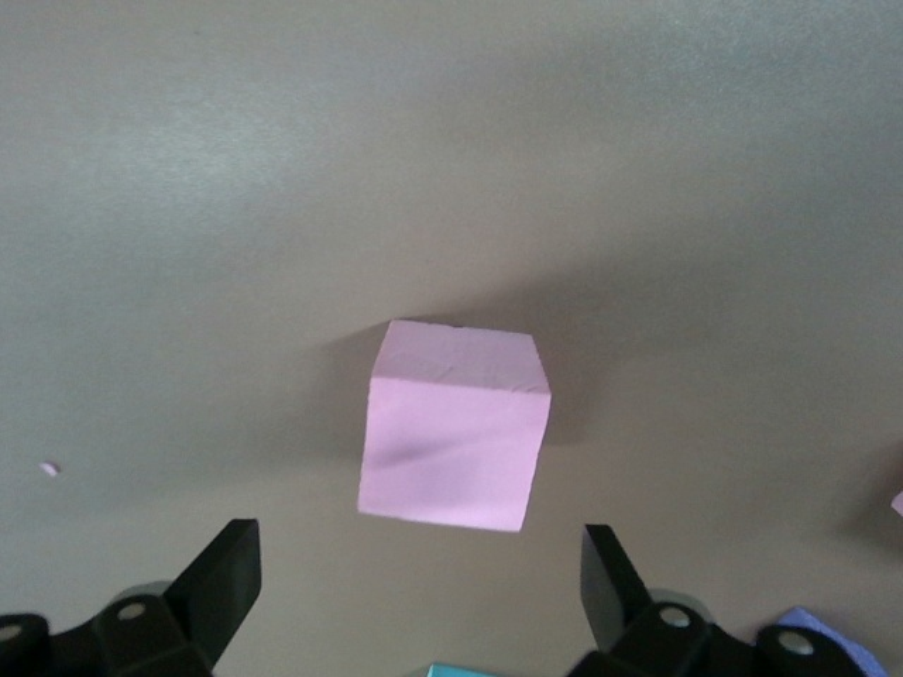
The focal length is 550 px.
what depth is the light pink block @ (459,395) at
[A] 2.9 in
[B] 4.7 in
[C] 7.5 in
[C] 7.5 in
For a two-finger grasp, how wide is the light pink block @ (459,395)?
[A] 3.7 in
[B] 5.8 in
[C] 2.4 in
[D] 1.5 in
[C] 2.4 in
